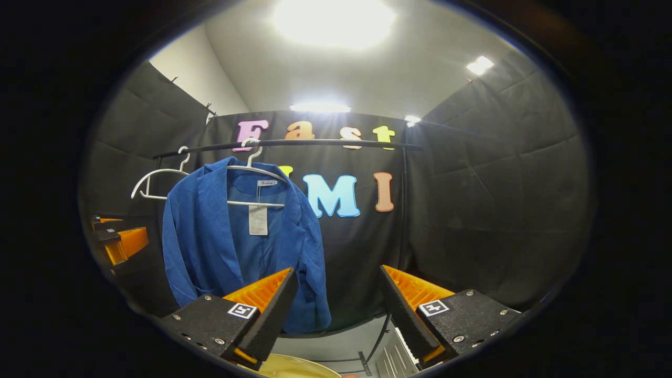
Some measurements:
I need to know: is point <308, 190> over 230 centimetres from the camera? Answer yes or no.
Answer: no
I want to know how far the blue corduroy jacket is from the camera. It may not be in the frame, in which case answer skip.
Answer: 27.5 centimetres
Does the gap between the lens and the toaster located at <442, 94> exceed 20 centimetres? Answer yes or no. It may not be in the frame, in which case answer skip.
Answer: skip
